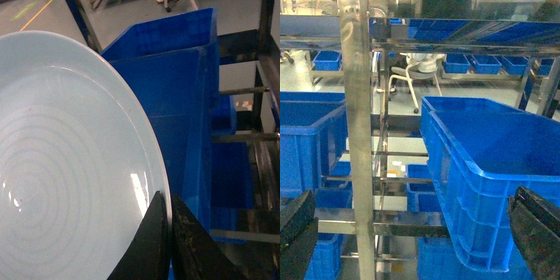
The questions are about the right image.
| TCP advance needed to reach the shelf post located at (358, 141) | 26.3 cm. |
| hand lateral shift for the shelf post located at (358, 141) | Left by 6.3 cm. |
